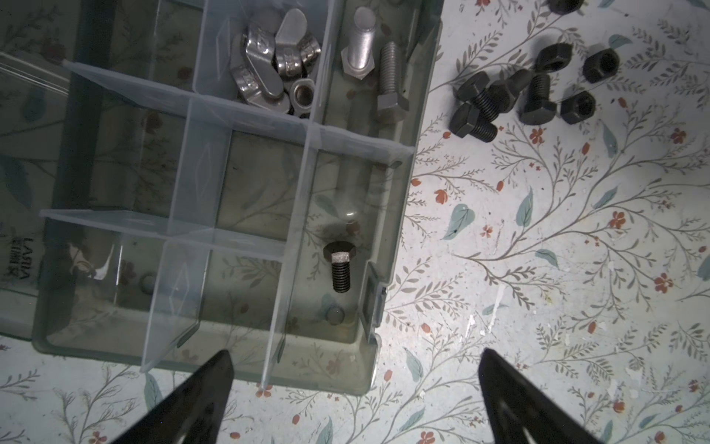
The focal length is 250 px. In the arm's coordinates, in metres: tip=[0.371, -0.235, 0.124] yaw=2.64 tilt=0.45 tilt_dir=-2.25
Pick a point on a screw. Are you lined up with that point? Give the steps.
Screw: at (338, 252)
Going straight down, the gripper lands at: (341, 291)
Offset right in the picture ≈ -0.002 m
Offset up in the picture ≈ 0.029 m
Picture right, in the arm's axes = (cos(yaw), sin(yaw)) = (cos(2.64), sin(2.64)) = (-0.877, 0.481)
Picture up, in the arm's axes = (-sin(yaw), cos(yaw)) = (-0.481, -0.877)
Move = offset right * picture right + offset up * picture up = -0.002 * (-0.877, 0.481) + 0.029 * (-0.481, -0.877) = (-0.012, -0.026) m
Target = tip + move = (0.371, -0.235) + (-0.012, -0.026) = (0.359, -0.261) m
Distance to move = sqrt((-0.012)^2 + (-0.026)^2) = 0.029 m
Lined up (within 0.02 m)? 0.029 >= 0.02, so no
